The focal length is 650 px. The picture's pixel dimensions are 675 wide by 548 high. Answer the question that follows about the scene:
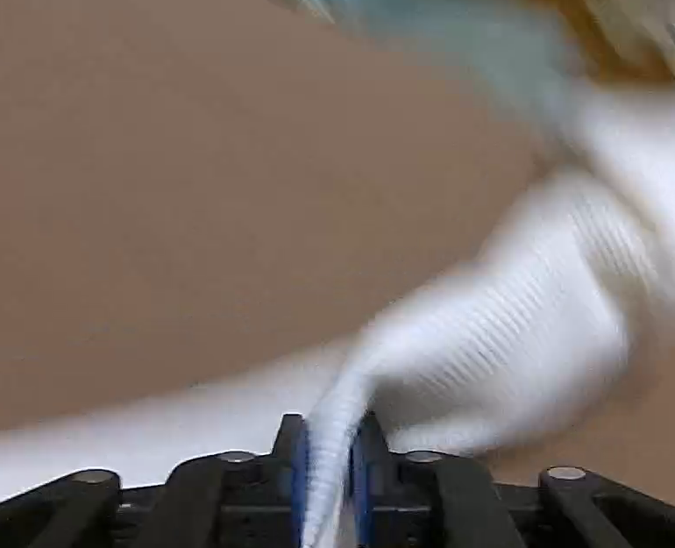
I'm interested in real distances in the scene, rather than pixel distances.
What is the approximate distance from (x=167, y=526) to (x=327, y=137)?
19.2 centimetres

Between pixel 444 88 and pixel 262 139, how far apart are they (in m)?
0.076

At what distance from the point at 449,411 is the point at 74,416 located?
0.392 ft

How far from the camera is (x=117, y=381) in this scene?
193 mm

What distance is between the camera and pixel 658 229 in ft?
0.475

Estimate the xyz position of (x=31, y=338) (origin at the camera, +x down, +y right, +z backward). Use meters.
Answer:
(0.022, -0.107, -0.212)

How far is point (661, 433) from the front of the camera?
143 millimetres

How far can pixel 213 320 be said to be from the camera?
202 millimetres

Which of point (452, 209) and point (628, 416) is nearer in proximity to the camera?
point (628, 416)

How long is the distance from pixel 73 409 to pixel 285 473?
0.390ft

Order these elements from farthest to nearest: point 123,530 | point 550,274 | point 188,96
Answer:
point 188,96 → point 550,274 → point 123,530

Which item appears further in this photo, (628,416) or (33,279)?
(33,279)

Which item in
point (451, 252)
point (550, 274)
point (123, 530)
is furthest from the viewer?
point (451, 252)

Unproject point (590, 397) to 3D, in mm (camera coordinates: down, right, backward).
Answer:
(28, 58, -140)

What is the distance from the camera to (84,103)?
11.96 inches

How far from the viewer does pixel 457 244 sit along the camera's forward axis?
0.201m

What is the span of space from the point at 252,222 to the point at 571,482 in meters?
0.161

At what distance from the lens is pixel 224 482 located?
0.295ft

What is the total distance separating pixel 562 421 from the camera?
13.9 cm

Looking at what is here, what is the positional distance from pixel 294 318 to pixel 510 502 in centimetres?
11.8

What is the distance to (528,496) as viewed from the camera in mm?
88

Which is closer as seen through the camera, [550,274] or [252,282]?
[550,274]

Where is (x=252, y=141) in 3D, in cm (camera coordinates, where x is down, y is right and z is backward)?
(-5.3, -3.4, -25.5)
